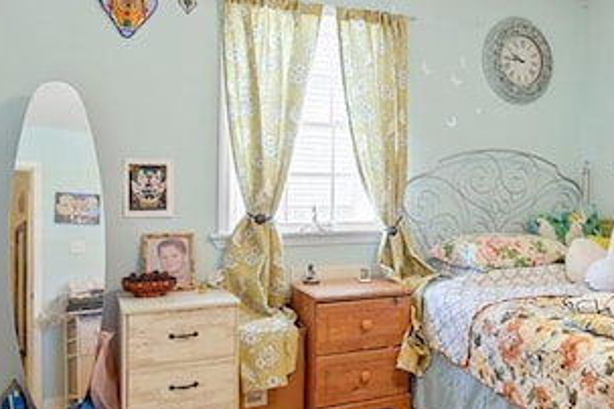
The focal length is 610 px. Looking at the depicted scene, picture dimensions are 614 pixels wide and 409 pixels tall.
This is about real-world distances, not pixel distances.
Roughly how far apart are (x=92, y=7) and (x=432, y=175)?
2006 mm

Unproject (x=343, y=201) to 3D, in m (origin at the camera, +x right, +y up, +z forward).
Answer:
(0.23, 0.02, 3.58)

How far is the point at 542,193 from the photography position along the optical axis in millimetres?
3896

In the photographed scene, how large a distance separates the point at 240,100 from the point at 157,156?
1.63 feet

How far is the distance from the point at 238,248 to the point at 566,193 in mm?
2220

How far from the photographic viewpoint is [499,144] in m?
3.79

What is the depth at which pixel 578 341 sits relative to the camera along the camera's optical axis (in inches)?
83.9

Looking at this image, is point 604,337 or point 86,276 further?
point 86,276

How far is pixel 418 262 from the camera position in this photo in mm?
3517

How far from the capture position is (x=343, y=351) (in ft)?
10.2

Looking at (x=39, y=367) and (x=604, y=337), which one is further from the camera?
(x=39, y=367)

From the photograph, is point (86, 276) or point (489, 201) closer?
point (86, 276)

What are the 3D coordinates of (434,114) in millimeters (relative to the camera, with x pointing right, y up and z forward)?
(790, 554, 3654)

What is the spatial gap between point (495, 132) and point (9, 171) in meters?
2.64

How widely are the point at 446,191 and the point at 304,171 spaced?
2.93 ft

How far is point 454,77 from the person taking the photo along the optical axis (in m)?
3.68

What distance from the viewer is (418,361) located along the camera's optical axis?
10.4ft

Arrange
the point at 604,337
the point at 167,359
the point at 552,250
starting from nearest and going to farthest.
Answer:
1. the point at 604,337
2. the point at 167,359
3. the point at 552,250

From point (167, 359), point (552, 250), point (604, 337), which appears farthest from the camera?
point (552, 250)

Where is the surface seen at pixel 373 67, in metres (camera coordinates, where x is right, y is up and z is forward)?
(0.39, 0.79, 3.47)

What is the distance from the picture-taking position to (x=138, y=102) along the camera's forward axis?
10.5ft

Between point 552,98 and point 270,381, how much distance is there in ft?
8.34

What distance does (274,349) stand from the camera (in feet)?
10.00
